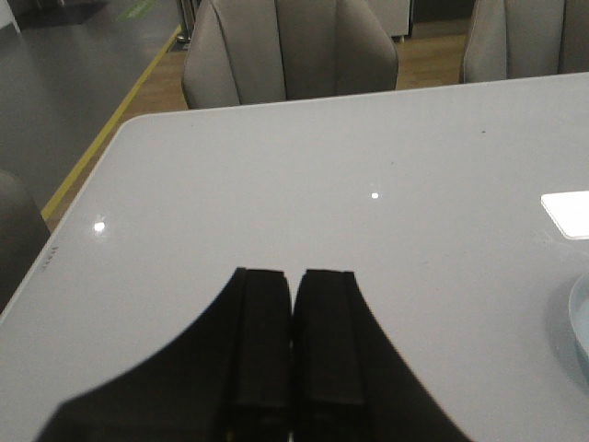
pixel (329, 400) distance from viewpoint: 72 millimetres
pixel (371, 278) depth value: 486 millimetres
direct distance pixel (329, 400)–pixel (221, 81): 1024 millimetres
